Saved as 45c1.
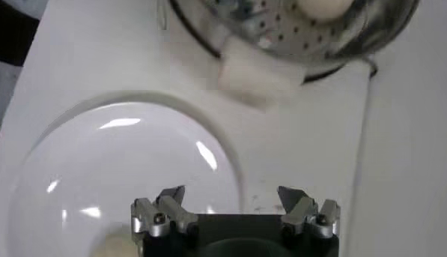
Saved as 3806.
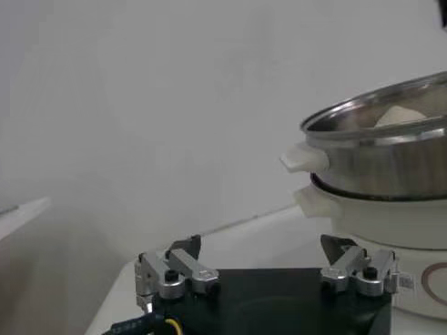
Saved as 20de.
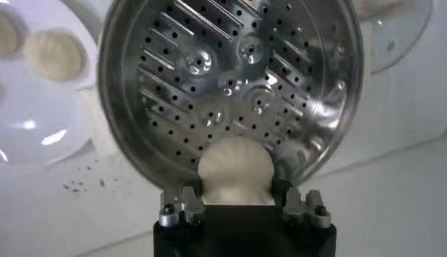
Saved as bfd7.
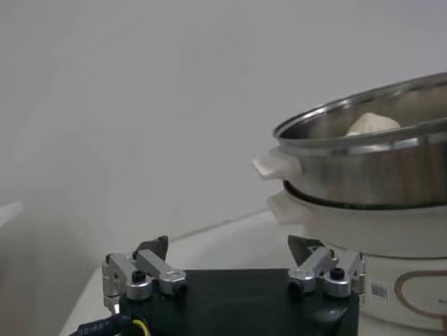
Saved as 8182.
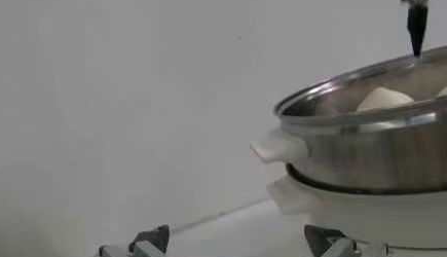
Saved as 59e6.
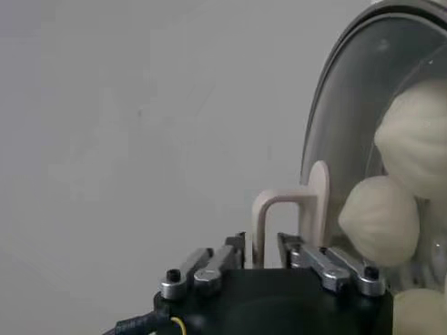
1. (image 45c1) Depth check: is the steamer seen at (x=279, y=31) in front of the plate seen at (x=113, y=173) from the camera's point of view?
yes
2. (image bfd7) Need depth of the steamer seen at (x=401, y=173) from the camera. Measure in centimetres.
around 25.2cm
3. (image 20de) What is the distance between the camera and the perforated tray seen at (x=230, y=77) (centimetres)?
around 31.0cm
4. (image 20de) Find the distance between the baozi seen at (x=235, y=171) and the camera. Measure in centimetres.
around 22.1cm
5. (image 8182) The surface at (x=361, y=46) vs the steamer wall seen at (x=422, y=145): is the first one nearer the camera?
no
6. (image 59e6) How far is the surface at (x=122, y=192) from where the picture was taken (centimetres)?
around 50.8cm
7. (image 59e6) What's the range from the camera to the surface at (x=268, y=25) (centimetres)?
around 47.5cm
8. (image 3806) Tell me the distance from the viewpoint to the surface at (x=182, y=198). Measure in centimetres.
around 68.2cm
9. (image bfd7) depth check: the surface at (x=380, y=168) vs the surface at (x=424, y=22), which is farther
the surface at (x=424, y=22)
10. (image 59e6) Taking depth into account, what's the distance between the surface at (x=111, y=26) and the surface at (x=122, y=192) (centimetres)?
around 26.7cm
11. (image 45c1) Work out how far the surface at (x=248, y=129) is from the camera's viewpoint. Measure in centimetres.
around 43.1cm
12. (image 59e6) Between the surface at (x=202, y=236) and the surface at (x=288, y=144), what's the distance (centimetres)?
around 21.1cm
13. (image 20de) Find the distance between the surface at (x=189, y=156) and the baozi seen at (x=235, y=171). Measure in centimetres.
around 12.9cm
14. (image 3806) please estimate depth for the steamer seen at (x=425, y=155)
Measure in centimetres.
around 23.2cm
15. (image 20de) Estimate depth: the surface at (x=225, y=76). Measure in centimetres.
around 30.9cm
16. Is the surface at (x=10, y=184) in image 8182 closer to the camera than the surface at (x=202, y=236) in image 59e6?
no
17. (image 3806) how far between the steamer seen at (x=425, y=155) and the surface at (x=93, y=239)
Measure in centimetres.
around 67.4cm
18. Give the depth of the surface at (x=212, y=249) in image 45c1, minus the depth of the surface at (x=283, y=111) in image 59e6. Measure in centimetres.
-35.6cm
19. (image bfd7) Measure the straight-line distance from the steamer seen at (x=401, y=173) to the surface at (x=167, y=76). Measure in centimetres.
around 48.7cm
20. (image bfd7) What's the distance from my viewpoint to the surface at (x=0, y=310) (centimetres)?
around 67.3cm
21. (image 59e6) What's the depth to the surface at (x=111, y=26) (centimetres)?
around 49.0cm
